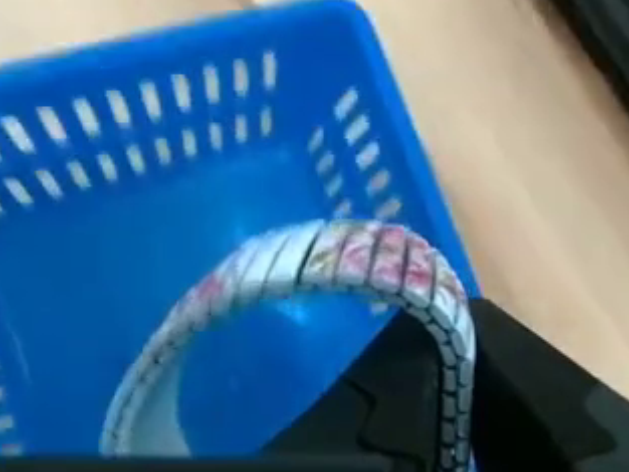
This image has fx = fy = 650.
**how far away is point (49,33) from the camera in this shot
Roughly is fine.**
19 centimeters

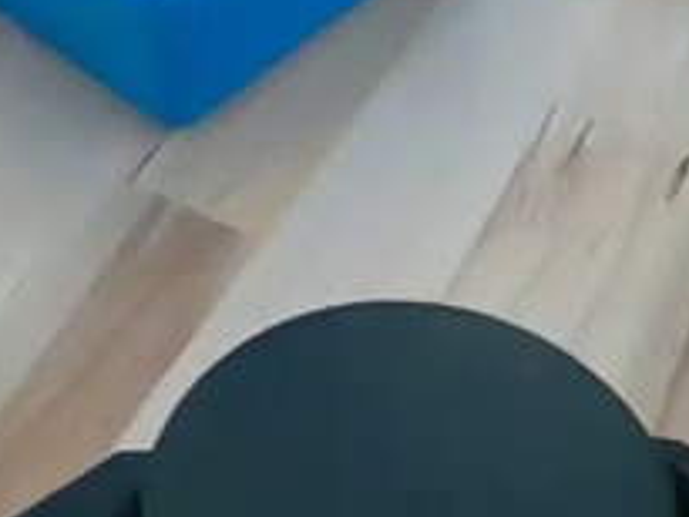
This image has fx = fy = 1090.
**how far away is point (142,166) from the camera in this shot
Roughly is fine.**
27 centimeters

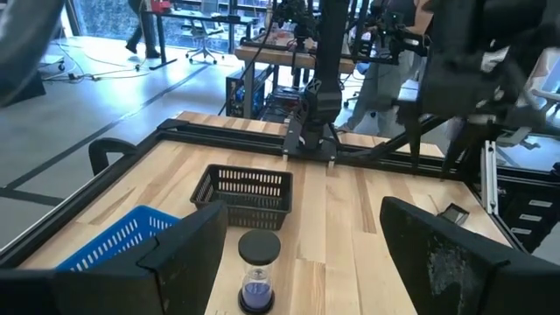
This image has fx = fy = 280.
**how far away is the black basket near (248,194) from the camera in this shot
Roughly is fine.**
53 centimeters

